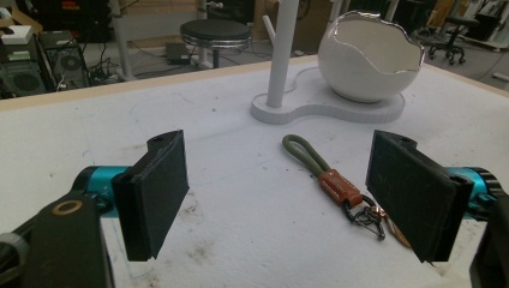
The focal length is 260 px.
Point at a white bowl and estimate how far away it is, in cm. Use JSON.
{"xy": [370, 73], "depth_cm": 31.6}
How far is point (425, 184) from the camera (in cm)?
7.6
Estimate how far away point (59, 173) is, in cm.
22.5
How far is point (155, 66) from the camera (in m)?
2.050
